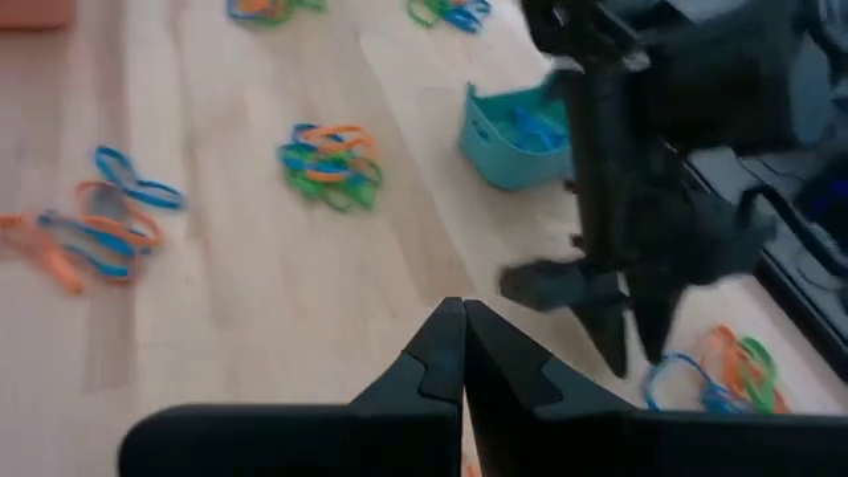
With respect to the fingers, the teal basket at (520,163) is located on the right.
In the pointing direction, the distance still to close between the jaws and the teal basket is 0.280 m.
